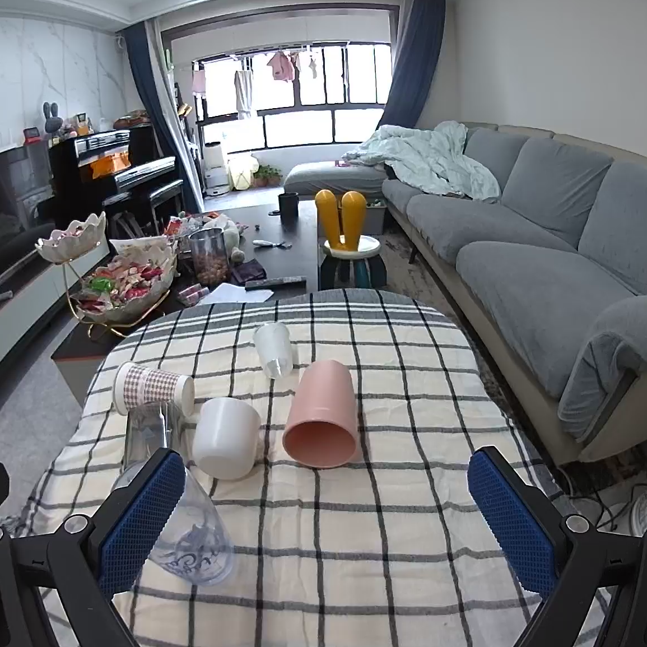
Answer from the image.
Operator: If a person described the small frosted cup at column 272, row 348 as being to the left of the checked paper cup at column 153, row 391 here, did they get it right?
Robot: no
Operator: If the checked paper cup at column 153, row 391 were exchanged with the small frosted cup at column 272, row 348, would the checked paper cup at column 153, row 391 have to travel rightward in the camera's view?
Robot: yes
